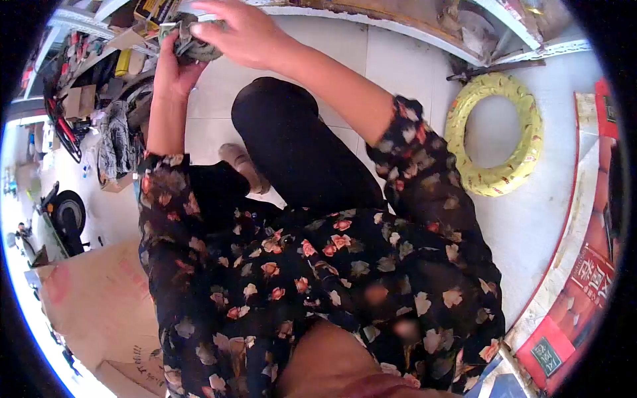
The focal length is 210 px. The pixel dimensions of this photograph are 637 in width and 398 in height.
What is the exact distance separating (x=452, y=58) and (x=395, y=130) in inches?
35.81

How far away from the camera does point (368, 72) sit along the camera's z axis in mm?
678

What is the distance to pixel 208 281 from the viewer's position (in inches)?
8.95

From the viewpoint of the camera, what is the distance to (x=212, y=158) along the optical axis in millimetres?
826

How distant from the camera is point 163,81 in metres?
0.206

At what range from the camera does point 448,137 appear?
66.8 cm

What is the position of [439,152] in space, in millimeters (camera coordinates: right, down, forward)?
(165, -51, 223)

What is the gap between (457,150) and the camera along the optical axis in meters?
0.629

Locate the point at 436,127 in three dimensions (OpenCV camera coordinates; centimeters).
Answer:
(52.8, -27.9, 72.3)

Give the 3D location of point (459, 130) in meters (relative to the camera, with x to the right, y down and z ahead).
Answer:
(0.588, -0.247, 0.635)

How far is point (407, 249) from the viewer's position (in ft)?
0.584

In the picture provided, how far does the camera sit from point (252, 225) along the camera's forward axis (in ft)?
1.354

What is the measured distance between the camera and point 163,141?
0.224 meters
